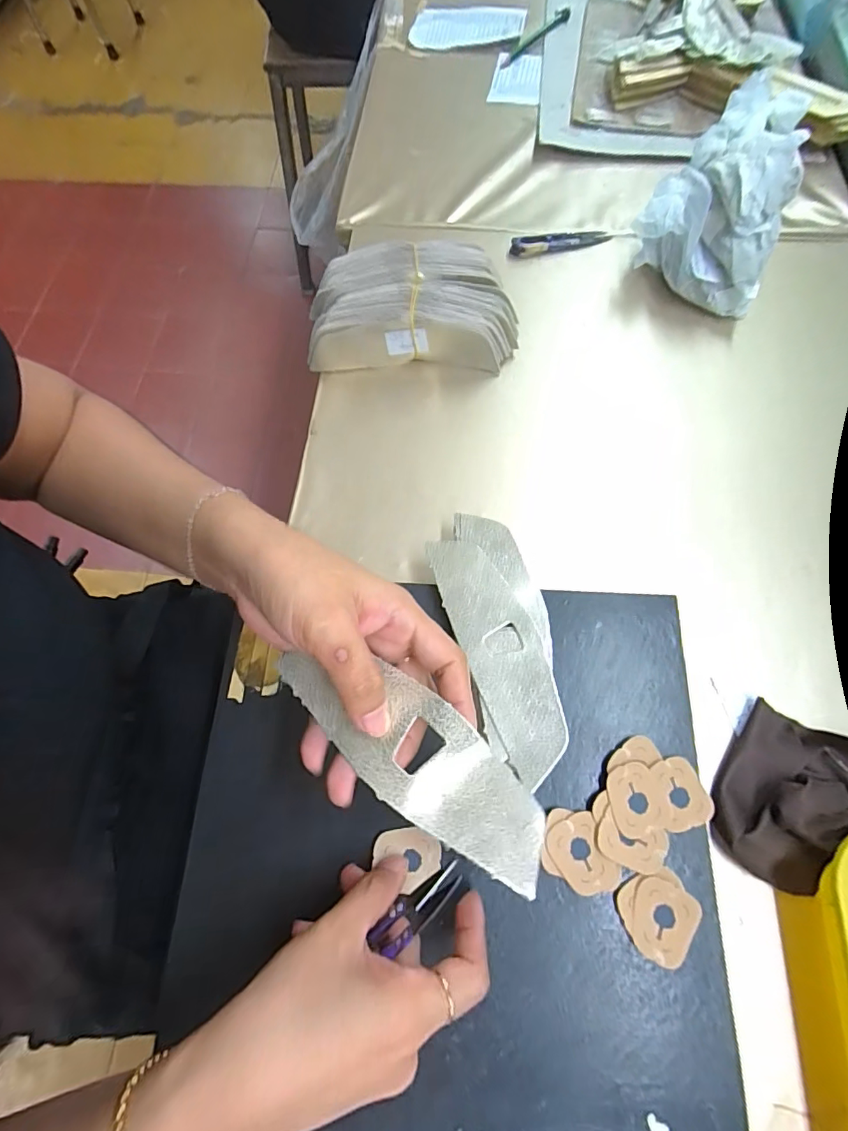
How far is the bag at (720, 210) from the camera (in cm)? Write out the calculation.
Edge pixels: (805, 94), (677, 296)
Physical size ≈ 21.4 cm
Size in pixels = √((805 - 677)² + (296 - 94)²) = 239 px
Focal length ≈ 490 px
Distance from the camera = focal length · physical size / size in pixels = 490 · 21.4 / 239 = 43.9 cm
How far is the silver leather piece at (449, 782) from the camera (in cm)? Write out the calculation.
Edge pixels: (283, 653), (538, 877)
Physical size ≈ 15.9 cm
Size in pixels = √((538 - 283)² + (877 - 653)²) = 339 px
Distance from the camera = focal length · physical size / size in pixels = 490 · 15.9 / 339 = 23.0 cm
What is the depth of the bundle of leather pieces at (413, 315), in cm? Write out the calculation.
Edge pixels: (310, 310), (515, 311)
Physical size ≈ 18.3 cm
Size in pixels = √((515 - 310)² + (311 - 310)²) = 205 px
Distance from the camera = focal length · physical size / size in pixels = 490 · 18.3 / 205 = 43.7 cm
